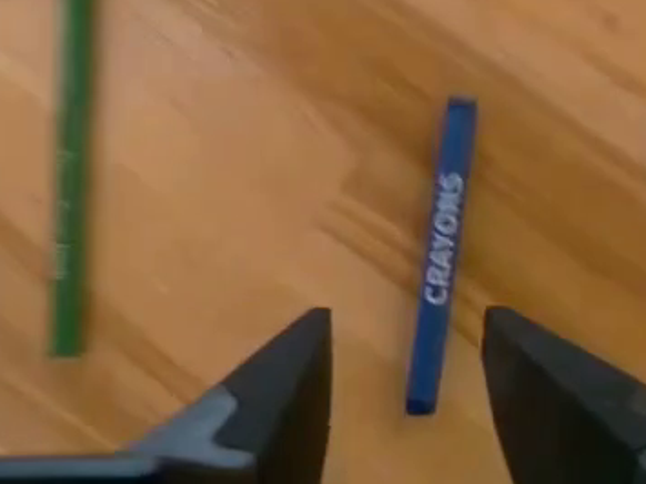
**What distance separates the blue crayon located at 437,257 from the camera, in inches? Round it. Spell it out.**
Six inches.

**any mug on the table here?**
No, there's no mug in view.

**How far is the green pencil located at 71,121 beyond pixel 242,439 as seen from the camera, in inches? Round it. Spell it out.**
Four inches.

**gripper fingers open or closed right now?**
Open, with a gap between them.

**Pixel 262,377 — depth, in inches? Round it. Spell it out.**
Three inches.

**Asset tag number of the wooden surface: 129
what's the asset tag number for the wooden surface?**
129

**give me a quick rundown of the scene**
Two thin sticks lie on a wood-grain surface: a blue one with CRAYONS printed in white, and a blurrier green one to its left. Dark gripper fingers come in from the bottom of the frame.

